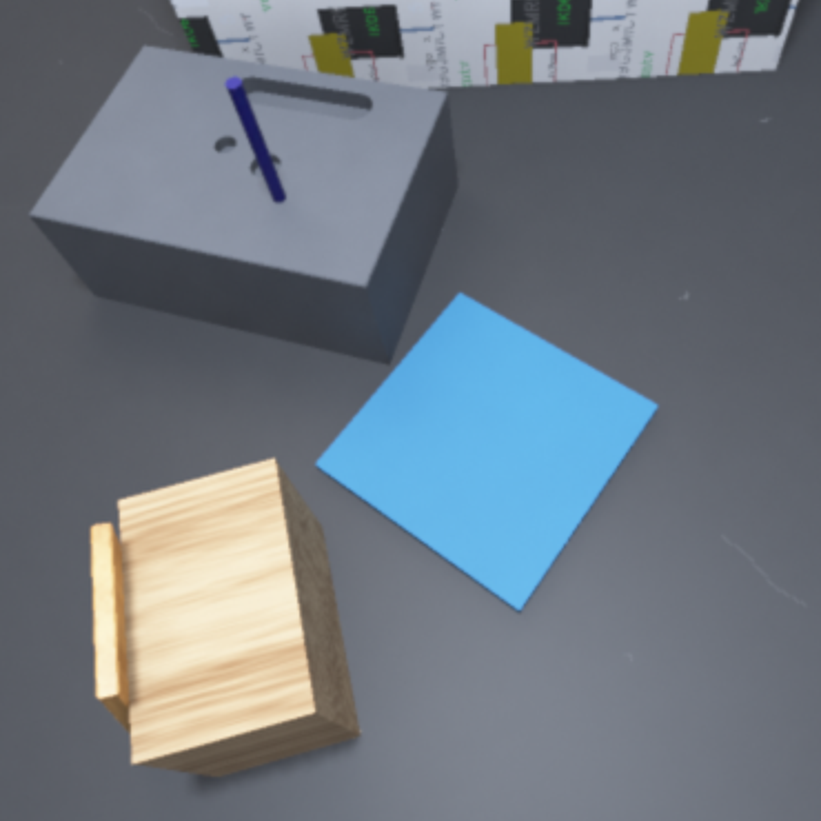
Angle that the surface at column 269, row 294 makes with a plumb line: 0 degrees
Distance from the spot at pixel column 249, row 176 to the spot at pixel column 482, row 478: 131 mm
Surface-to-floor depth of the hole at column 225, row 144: 5 mm
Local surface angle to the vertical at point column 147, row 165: 90 degrees
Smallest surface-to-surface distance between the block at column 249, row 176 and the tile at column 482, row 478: 5 mm
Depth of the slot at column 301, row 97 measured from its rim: 7 mm
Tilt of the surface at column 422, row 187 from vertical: 0 degrees
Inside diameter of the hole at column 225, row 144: 8 mm
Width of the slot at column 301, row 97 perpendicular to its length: 13 mm
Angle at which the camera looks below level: 63 degrees
